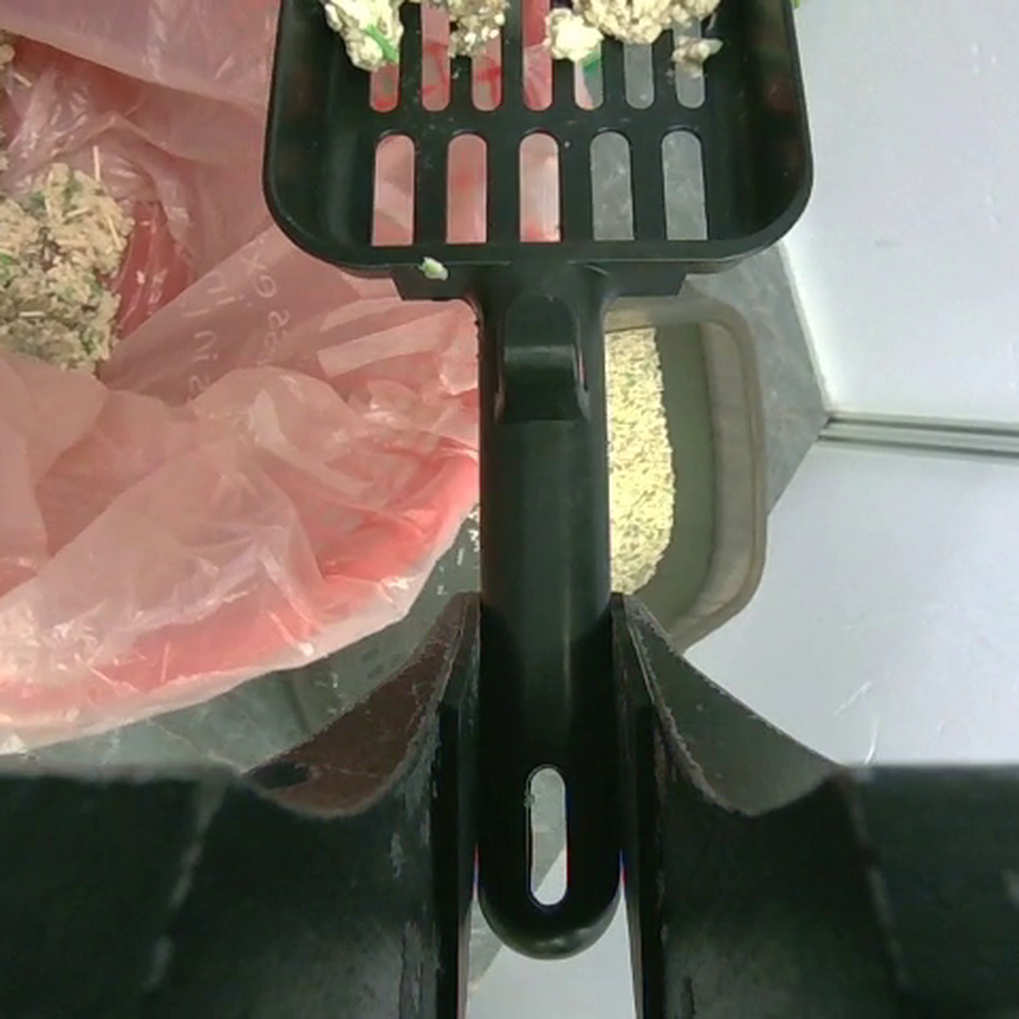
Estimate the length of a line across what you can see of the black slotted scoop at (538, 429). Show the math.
True size ≈ 14.9 cm
Edges: (538, 90), (538, 954)
Apparent size = 954 - 90 = 864 px
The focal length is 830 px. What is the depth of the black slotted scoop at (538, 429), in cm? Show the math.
Distance = focal length * true size / apparent size = 830 * 14.9 / 864 = 14.3 cm
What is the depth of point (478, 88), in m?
0.157
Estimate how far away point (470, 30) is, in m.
0.156
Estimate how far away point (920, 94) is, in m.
0.629
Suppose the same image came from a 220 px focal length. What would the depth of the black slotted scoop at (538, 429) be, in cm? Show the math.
Distance = focal length * true size / apparent size = 220 * 14.9 / 864 = 3.8 cm
